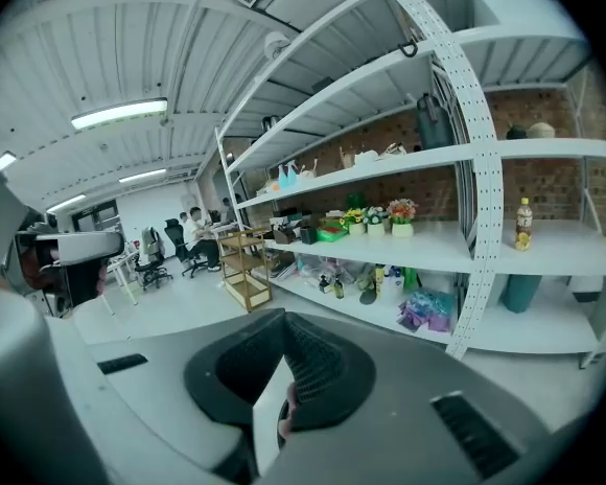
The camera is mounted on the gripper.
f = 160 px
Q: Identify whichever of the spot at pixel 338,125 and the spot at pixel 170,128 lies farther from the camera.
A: spot at pixel 170,128
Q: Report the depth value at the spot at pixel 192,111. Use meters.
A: 1.78
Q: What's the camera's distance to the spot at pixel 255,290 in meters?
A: 1.69
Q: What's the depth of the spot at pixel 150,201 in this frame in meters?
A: 3.71
